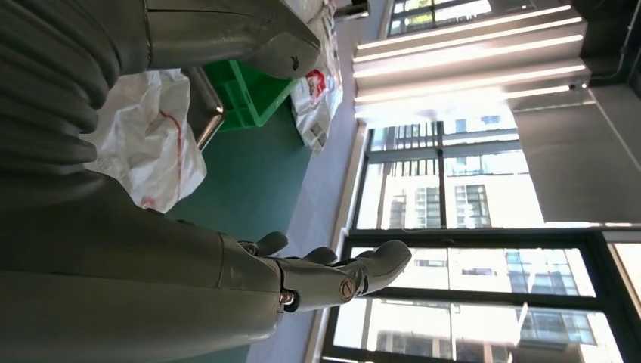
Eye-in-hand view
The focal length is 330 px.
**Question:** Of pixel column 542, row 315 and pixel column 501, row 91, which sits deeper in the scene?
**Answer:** pixel column 501, row 91

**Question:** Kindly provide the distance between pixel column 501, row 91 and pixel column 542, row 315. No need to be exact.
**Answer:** 2.1 m

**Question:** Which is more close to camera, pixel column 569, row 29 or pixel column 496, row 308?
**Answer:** pixel column 496, row 308

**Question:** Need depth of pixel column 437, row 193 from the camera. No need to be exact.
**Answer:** 3.2 m

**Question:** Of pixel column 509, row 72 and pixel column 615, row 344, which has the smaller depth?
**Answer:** pixel column 615, row 344

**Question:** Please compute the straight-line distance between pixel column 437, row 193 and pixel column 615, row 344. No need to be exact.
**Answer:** 1.6 m

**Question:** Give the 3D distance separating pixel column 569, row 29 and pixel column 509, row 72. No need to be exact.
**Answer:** 0.5 m

